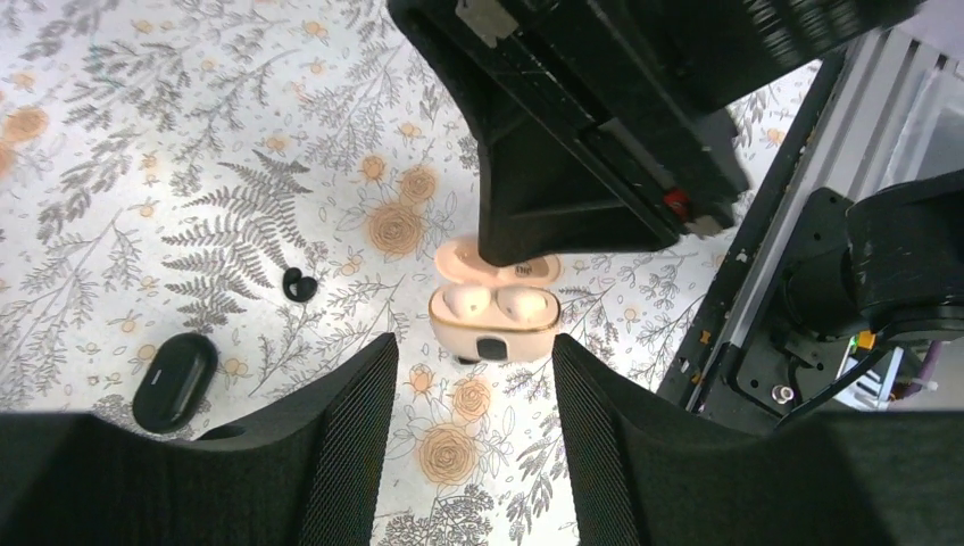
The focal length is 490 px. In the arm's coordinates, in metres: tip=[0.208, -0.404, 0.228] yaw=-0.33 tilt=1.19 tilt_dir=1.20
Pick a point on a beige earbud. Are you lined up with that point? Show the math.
Beige earbud: at (466, 300)
Spot straight below the gripper: (451, 394)
Gap right in the picture ≈ -0.001 m
Gap up in the picture ≈ 0.023 m
Picture right, in the arm's axes = (cos(yaw), sin(yaw)) = (cos(-0.33), sin(-0.33)) = (0.946, -0.324)
Picture up, in the arm's axes = (-sin(yaw), cos(yaw)) = (0.324, 0.946)
Move = gap right * picture right + gap up * picture up = -0.001 * (0.946, -0.324) + 0.023 * (0.324, 0.946) = (0.007, 0.022) m
New position = tip + move = (0.208, -0.404) + (0.007, 0.022) = (0.215, -0.382) m
Distance to move = sqrt(0.007^2 + 0.022^2) = 0.023 m
Lined up (within 0.02 m)? 0.023 >= 0.02, so no
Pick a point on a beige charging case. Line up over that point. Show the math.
Beige charging case: at (497, 327)
Spot straight below the gripper: (451, 394)
Gap right in the picture ≈ 0.011 m
Gap up in the picture ≈ 0.013 m
Picture right, in the arm's axes = (cos(yaw), sin(yaw)) = (cos(-0.33), sin(-0.33)) = (0.946, -0.324)
Picture up, in the arm's axes = (-sin(yaw), cos(yaw)) = (0.324, 0.946)
Move = gap right * picture right + gap up * picture up = 0.011 * (0.946, -0.324) + 0.013 * (0.324, 0.946) = (0.015, 0.009) m
New position = tip + move = (0.208, -0.404) + (0.015, 0.009) = (0.223, -0.395) m
Distance to move = sqrt(0.015^2 + 0.009^2) = 0.017 m
Lined up before the move (within 0.02 m)? 0.017 < 0.02, so yes
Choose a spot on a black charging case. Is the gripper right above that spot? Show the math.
Black charging case: at (172, 389)
Spot straight below the gripper: (451, 394)
Gap right in the picture ≈ -0.182 m
Gap up in the picture ≈ -0.001 m
Picture right, in the arm's axes = (cos(yaw), sin(yaw)) = (cos(-0.33), sin(-0.33)) = (0.946, -0.324)
Picture up, in the arm's axes = (-sin(yaw), cos(yaw)) = (0.324, 0.946)
Move = gap right * picture right + gap up * picture up = -0.182 * (0.946, -0.324) + (-0.001) * (0.324, 0.946) = (-0.172, 0.058) m
New position = tip + move = (0.208, -0.404) + (-0.172, 0.058) = (0.036, -0.346) m
Distance to move = sqrt((-0.172)^2 + 0.058^2) = 0.182 m
Lined up (within 0.02 m)? 0.182 >= 0.02, so no
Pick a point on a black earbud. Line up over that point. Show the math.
Black earbud: at (299, 287)
Spot straight below the gripper: (451, 394)
Gap right in the picture ≈ -0.113 m
Gap up in the picture ≈ 0.074 m
Picture right, in the arm's axes = (cos(yaw), sin(yaw)) = (cos(-0.33), sin(-0.33)) = (0.946, -0.324)
Picture up, in the arm's axes = (-sin(yaw), cos(yaw)) = (0.324, 0.946)
Move = gap right * picture right + gap up * picture up = -0.113 * (0.946, -0.324) + 0.074 * (0.324, 0.946) = (-0.083, 0.107) m
New position = tip + move = (0.208, -0.404) + (-0.083, 0.107) = (0.125, -0.297) m
Distance to move = sqrt((-0.083)^2 + 0.107^2) = 0.135 m
Lined up before the move (within 0.02 m)? 0.135 >= 0.02, so no
